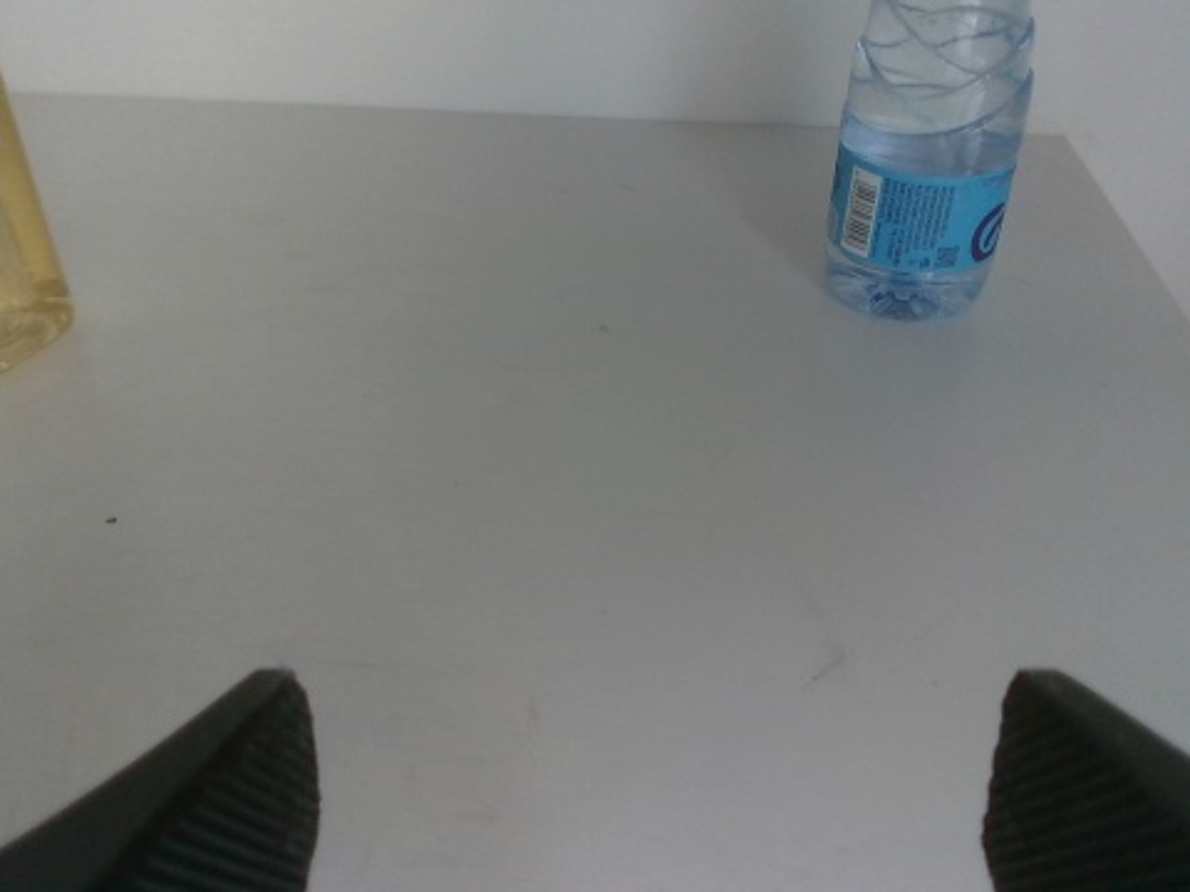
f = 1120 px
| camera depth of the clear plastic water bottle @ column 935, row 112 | 40.2 centimeters |
